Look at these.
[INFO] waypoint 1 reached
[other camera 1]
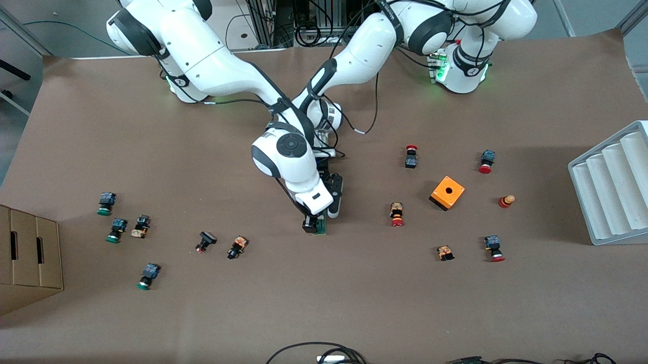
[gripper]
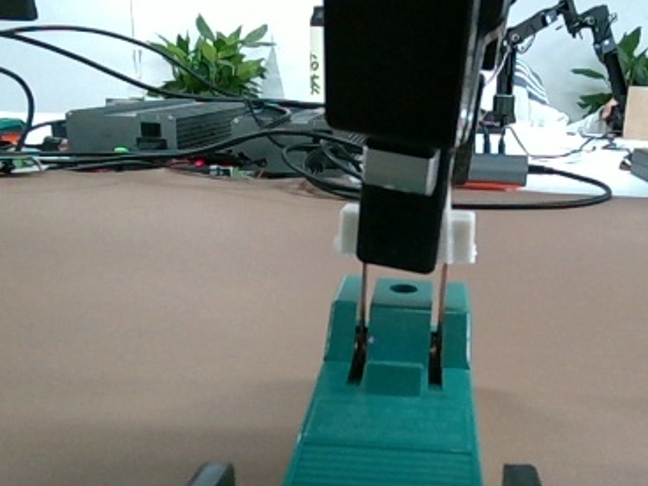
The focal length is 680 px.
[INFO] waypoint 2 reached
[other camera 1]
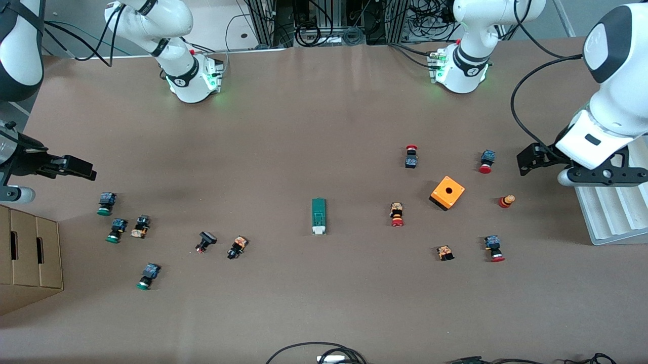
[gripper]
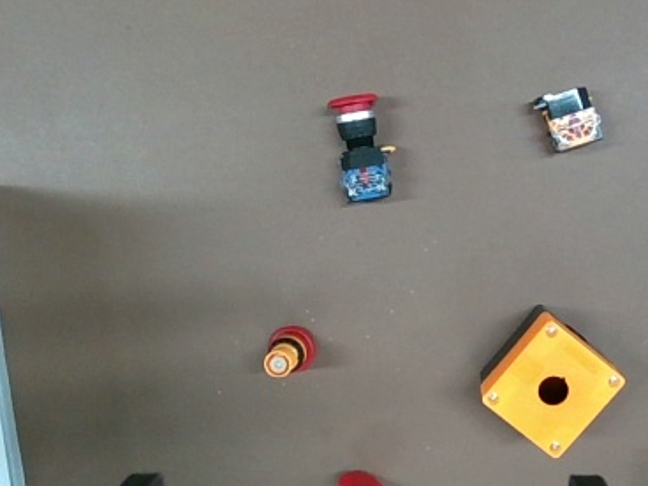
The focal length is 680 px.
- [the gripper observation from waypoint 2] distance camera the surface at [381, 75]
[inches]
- Estimated at 20.6 inches.
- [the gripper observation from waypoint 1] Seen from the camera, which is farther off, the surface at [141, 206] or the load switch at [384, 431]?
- the surface at [141, 206]
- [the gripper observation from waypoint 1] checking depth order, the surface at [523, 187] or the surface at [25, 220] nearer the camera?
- The surface at [25, 220] is the nearer one.
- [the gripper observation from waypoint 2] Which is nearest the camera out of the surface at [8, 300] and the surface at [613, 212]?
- Closer: the surface at [613, 212]
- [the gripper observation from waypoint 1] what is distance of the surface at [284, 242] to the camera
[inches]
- Approximately 17.7 inches.
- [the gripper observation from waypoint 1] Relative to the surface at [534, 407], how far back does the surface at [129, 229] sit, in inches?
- About 9.9 inches.
